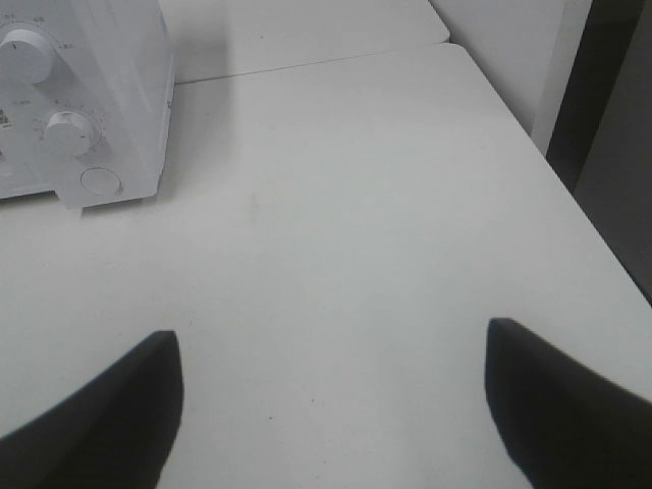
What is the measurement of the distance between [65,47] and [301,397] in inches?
12.88

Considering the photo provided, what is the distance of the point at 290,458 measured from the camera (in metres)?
0.35

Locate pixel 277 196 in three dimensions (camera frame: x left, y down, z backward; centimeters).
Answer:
(5.1, -3.2, -53.3)

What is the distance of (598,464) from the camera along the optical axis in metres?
0.08

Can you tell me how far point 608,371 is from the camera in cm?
37.4

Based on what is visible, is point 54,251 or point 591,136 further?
point 591,136

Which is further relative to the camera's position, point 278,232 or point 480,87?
point 480,87

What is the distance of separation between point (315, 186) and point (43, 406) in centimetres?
30.8

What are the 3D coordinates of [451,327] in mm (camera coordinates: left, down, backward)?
(-101, 81, -408)

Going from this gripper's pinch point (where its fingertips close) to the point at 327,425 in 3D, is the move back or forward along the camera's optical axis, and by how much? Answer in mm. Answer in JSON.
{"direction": "forward", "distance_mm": 243}

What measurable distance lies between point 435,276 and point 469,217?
0.263ft

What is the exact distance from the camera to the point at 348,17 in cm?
79.6

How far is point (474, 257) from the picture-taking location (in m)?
0.46

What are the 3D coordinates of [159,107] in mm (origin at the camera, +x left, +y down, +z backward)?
(192, -137, -590)

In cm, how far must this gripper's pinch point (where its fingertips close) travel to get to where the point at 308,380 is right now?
28.1

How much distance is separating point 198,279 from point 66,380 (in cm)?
12.9

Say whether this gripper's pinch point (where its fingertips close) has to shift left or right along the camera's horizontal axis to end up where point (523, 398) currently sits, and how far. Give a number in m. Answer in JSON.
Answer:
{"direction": "right", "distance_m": 0.039}

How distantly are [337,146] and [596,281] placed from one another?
0.30 metres

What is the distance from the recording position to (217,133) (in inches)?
24.31

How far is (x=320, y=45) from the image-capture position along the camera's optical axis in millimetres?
744

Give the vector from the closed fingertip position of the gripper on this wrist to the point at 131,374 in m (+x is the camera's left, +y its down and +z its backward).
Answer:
(0.035, -0.004, 0.027)

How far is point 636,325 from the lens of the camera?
39.7 centimetres

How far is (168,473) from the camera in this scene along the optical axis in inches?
13.84

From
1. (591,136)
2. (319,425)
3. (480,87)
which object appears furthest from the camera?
(591,136)

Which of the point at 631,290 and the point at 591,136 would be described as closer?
the point at 631,290

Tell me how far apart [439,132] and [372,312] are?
0.26m

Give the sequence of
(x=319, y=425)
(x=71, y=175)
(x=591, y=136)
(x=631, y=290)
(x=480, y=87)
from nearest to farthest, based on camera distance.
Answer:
(x=319, y=425), (x=631, y=290), (x=71, y=175), (x=480, y=87), (x=591, y=136)
